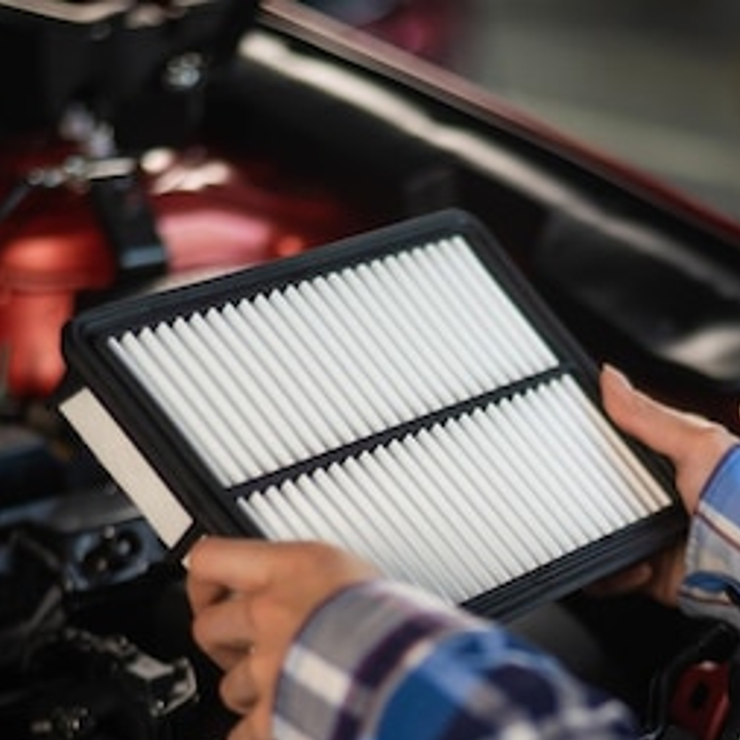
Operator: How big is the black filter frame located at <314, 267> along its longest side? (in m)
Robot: It's about 0.26 m long.
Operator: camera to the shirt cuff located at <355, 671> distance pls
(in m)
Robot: Close to 1.36 m.
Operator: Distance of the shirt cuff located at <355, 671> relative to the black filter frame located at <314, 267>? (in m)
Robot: The distance is about 0.31 m.
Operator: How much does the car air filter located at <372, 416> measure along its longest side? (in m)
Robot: I make the car air filter located at <372, 416> about 0.27 m.
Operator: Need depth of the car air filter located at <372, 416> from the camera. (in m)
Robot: Depth: 1.58 m.
